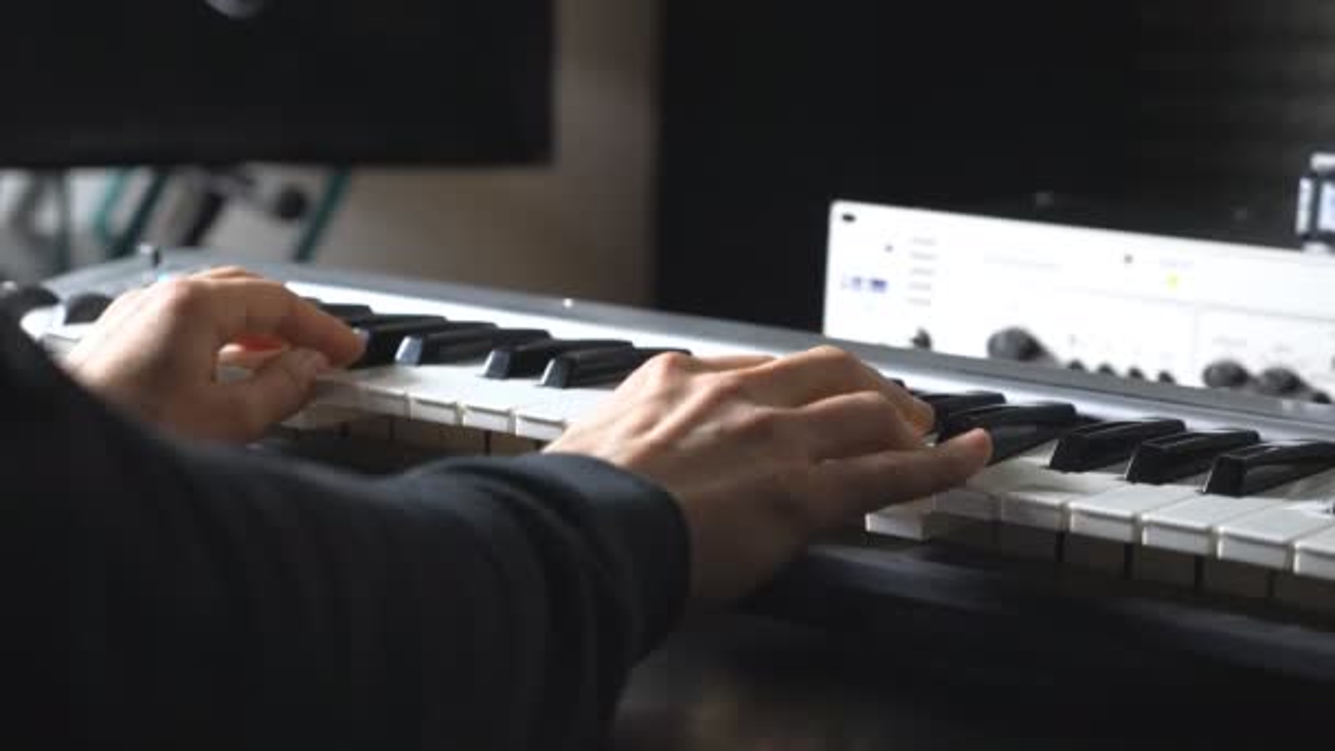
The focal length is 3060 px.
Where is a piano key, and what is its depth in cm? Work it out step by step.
Position in the image: (598, 365)
Edges: (541, 378), (686, 350)
Size in the image = sqrt((686 - 541)^2 + (378 - 350)^2) = 148 px
True size: about 5.3 cm
Depth = focal length * true size / size in the image = 3060 * 5.3 / 148 = 109.6 cm
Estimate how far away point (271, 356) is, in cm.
111.1
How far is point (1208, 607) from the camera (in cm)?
91.1
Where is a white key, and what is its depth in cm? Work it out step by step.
Position in the image: (1197, 521)
Edges: (1142, 541), (1281, 501)
Size in the image = sqrt((1281 - 1142)^2 + (541 - 501)^2) = 145 px
True size: about 4.3 cm
Depth = focal length * true size / size in the image = 3060 * 4.3 / 145 = 90.7 cm
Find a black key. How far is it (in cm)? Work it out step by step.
Position in the image: (462, 345)
Edges: (396, 354), (550, 334)
Size in the image = sqrt((550 - 396)^2 + (354 - 334)^2) = 155 px
True size: about 5.8 cm
Depth = focal length * true size / size in the image = 3060 * 5.8 / 155 = 114.5 cm
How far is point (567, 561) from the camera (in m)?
0.818
